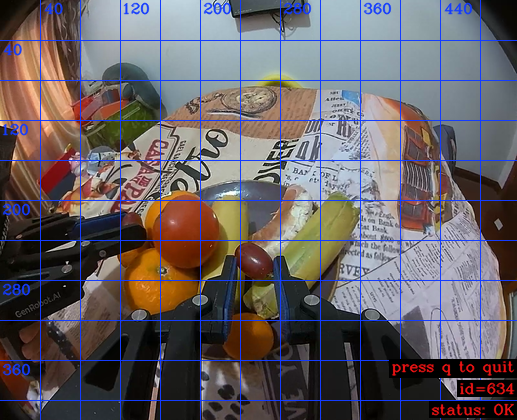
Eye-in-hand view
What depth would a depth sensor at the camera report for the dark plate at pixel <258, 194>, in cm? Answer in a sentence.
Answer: Its depth is about 22.8 cm.
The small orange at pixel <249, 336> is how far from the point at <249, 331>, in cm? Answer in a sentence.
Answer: I get 0.3 cm.
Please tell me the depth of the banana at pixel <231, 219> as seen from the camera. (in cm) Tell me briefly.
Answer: About 16.5 cm.
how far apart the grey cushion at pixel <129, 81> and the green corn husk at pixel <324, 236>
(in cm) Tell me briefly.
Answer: Best guess: 158.7 cm.
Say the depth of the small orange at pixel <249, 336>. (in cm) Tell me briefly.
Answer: Roughly 10.3 cm.
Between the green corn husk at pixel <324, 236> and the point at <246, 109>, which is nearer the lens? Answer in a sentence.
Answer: The green corn husk at pixel <324, 236> is closer to the camera.
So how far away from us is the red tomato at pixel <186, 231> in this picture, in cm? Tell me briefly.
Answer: About 11.8 cm from the camera.
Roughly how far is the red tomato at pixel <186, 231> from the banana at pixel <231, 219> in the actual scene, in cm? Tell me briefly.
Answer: Roughly 5.2 cm in a straight line.
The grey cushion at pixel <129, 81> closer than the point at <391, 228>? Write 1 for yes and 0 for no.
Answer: 0
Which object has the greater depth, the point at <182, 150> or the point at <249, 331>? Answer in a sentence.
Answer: The point at <182, 150> sits farther back.
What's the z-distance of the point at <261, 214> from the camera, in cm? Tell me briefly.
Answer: 21.1 cm.
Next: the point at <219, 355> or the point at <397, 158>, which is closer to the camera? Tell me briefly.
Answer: The point at <219, 355>, by the look of it.
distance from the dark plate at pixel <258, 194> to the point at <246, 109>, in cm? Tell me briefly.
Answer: ~26.7 cm
